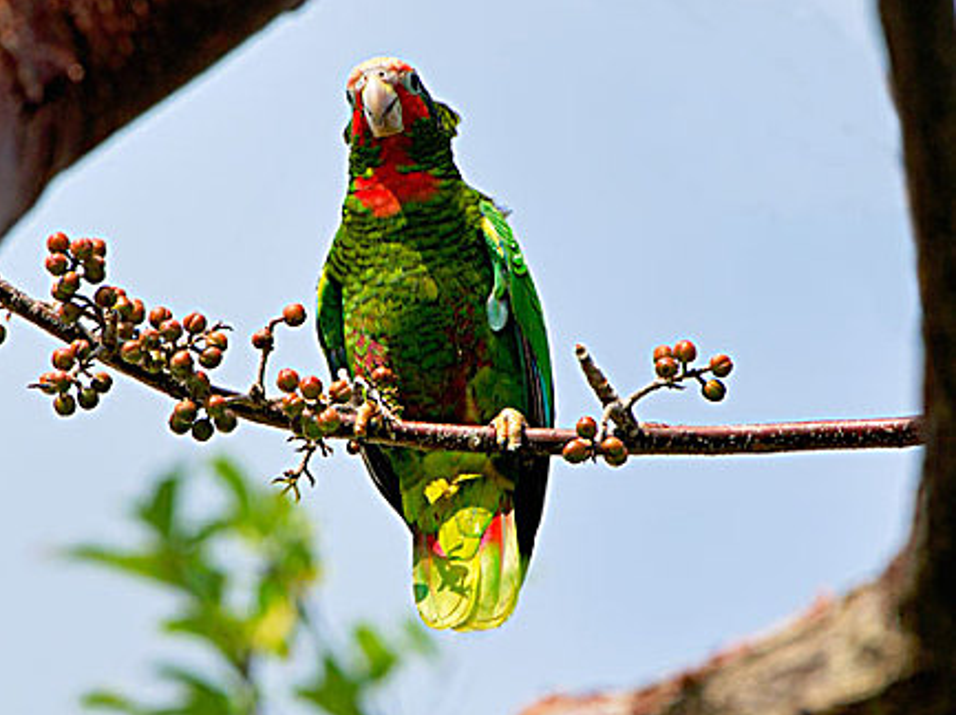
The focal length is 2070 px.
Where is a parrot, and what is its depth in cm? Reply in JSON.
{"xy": [440, 345], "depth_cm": 116.3}
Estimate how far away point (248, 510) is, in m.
1.331
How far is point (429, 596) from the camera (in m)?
1.152
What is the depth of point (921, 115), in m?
0.607
